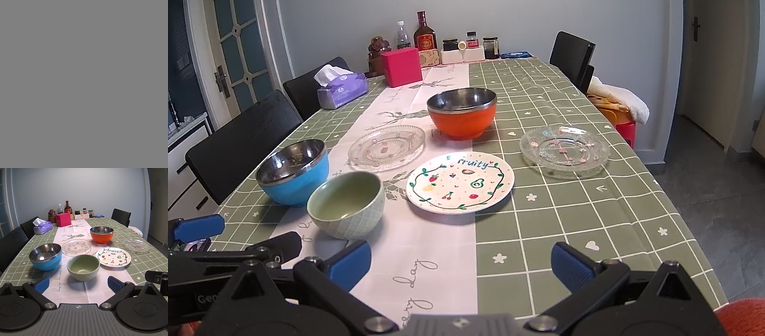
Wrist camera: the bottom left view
[INFO] range to the green bowl located at <83, 267> (inches): 13.0
[INFO] range to the point at <145, 210> (inches): 51.6
[INFO] range to the point at <23, 180> (inches): 34.1
[INFO] range to the point at <83, 264> (inches): 13.0
[INFO] range to the point at <126, 186> (inches): 43.6
